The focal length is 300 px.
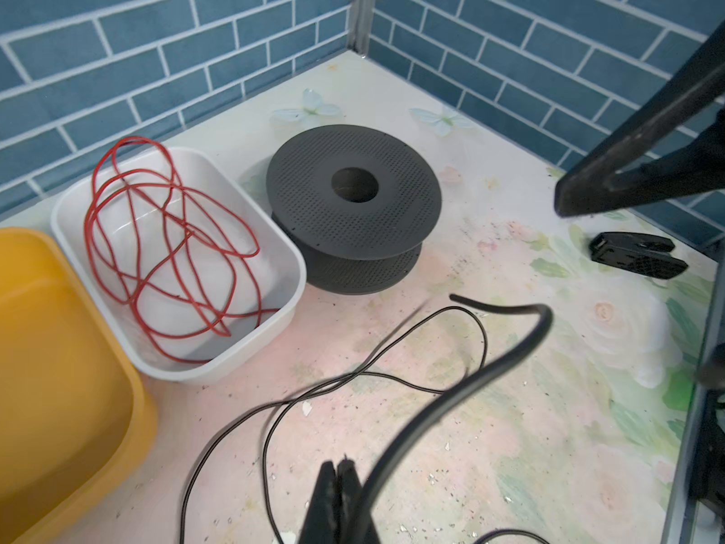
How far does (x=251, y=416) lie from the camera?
0.870ft

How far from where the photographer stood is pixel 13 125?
1.066ft

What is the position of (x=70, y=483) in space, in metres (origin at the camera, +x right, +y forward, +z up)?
(-0.238, 0.214, -0.159)

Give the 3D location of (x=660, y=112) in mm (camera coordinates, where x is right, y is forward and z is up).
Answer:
(88, 105, 44)

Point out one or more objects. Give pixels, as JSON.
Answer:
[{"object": "cable", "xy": [476, 382]}]

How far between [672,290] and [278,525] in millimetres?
556

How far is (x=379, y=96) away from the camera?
589 mm

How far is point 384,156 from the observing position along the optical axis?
39.4 centimetres

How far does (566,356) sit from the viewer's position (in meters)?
0.365

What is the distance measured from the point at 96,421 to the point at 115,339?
8.5cm

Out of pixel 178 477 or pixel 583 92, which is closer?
pixel 178 477

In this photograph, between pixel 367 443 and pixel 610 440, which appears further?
pixel 610 440

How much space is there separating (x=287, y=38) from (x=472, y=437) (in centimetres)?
65.4

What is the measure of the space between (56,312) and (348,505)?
1.237 ft

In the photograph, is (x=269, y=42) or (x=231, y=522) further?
(x=269, y=42)

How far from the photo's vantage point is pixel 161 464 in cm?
23.5

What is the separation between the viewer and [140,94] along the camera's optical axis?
0.418 metres

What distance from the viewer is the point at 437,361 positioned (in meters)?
0.331
